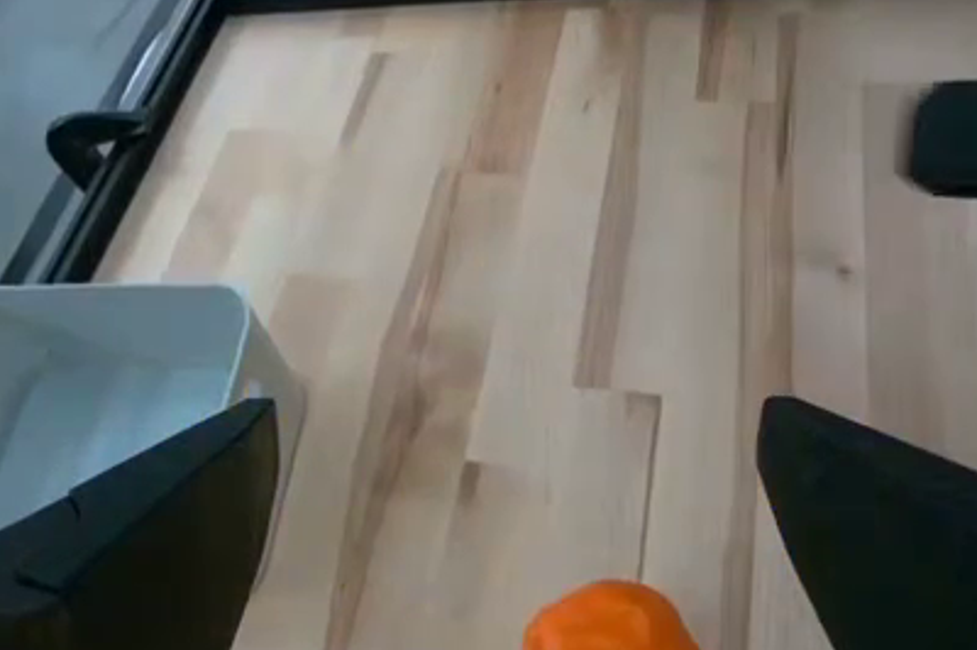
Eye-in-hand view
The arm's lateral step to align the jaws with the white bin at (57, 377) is 24.4 cm left.
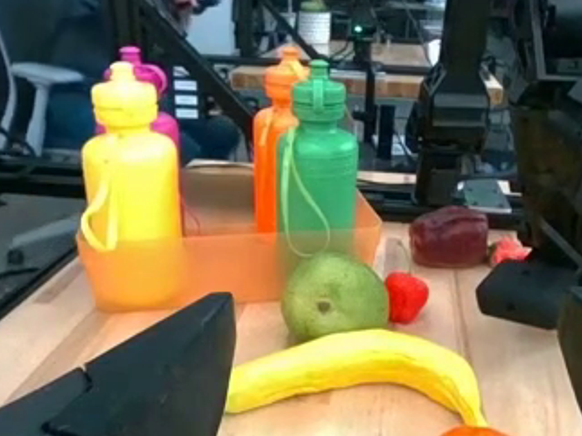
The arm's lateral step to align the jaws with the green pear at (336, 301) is 2.6 cm left.
